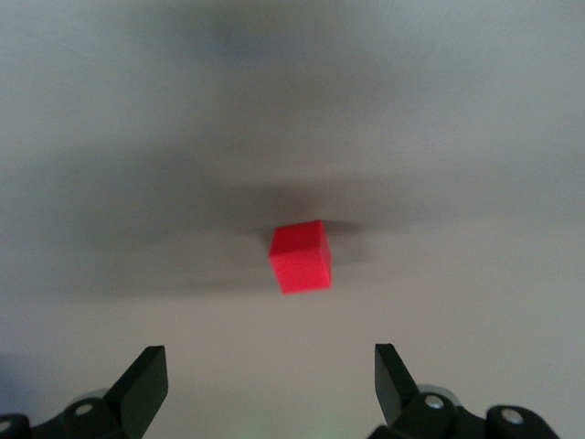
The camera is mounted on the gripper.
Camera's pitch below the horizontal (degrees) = 58°
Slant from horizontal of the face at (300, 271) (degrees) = 2°
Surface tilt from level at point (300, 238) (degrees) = 90°
